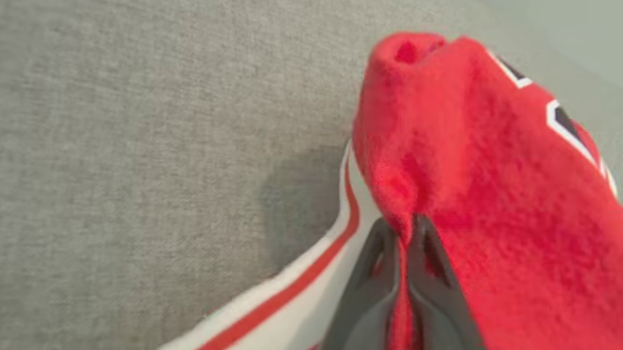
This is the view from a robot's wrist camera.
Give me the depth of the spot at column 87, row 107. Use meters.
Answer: The spot at column 87, row 107 sits about 0.132 meters away.
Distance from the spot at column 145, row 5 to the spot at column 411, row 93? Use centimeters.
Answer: Roughly 11.2 centimeters in a straight line.
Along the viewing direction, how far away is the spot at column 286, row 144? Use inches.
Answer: Depth: 6.2 inches.
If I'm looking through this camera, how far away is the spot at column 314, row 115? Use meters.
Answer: 0.169 meters or so.
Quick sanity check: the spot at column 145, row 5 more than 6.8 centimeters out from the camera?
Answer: yes
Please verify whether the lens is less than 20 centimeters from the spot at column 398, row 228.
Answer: yes
